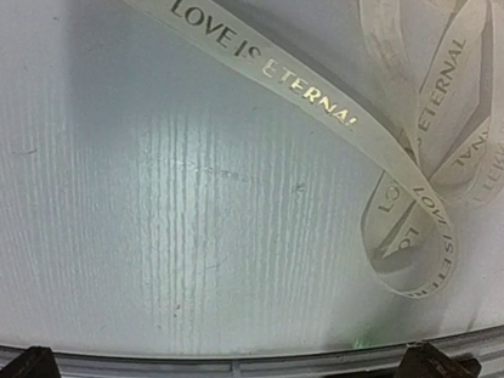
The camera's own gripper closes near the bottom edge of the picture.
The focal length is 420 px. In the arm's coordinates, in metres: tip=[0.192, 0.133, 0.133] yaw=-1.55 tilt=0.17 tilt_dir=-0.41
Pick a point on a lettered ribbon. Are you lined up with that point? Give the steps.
Lettered ribbon: at (261, 66)
Where the gripper would land: (212, 179)
Offset right in the image ≈ 0.025 m
Offset up in the image ≈ 0.061 m
Image right, in the arm's axes = (cos(yaw), sin(yaw)) = (cos(-1.55), sin(-1.55)) = (0.021, -1.000)
Image up, in the arm's axes = (-sin(yaw), cos(yaw)) = (1.000, 0.021)
Move = offset right * image right + offset up * image up = 0.025 * (0.021, -1.000) + 0.061 * (1.000, 0.021) = (0.062, -0.024) m
Goal = tip + move = (0.192, 0.133) + (0.062, -0.024) = (0.254, 0.109) m
Length of the move = sqrt(0.062^2 + (-0.024)^2) = 0.066 m
Lined up (within 0.02 m)? 0.066 >= 0.02, so no
